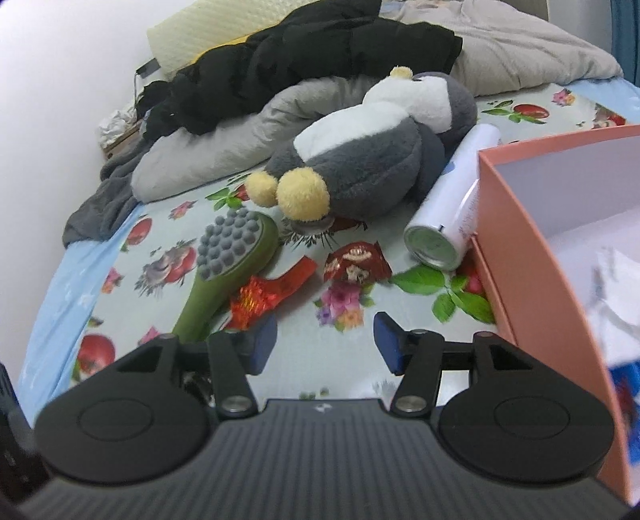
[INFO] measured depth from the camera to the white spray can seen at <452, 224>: 0.233 m
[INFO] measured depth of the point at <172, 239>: 0.443 m
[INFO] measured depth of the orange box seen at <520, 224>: 0.141 m
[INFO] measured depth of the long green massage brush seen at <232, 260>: 0.313 m
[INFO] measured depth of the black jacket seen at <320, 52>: 0.407 m
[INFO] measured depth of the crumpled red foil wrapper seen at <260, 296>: 0.286 m
